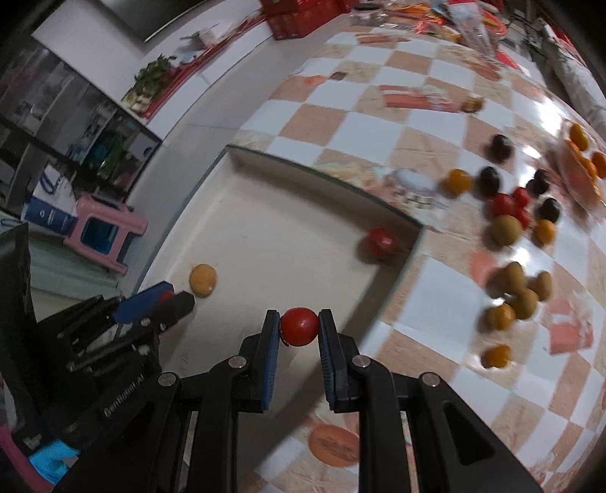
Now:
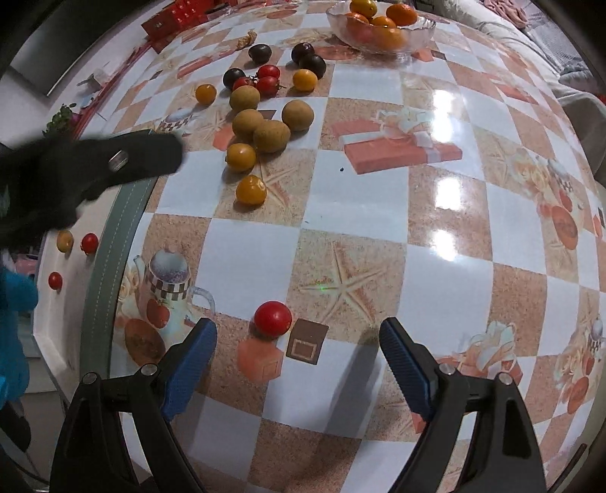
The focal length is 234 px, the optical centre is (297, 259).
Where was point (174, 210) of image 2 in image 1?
[418, 336]
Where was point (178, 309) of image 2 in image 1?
hidden
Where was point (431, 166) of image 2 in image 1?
[577, 352]
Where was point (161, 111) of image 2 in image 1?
[380, 154]
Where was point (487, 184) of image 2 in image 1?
out of view
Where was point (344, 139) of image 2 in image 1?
[552, 318]
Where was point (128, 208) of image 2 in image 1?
[373, 322]
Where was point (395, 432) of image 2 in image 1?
out of view
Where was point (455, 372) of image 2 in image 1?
on the gripper
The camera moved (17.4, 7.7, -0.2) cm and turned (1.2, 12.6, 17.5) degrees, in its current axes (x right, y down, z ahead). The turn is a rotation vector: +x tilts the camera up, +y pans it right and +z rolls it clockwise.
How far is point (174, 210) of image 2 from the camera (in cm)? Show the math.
Same point in image 1: (418, 336)
Lens distortion: too large to triangulate
Depth by eye ≈ 17.1 cm
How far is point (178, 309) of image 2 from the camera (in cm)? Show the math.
Same point in image 1: hidden, so can't triangulate
Depth by eye ≈ 15.1 cm
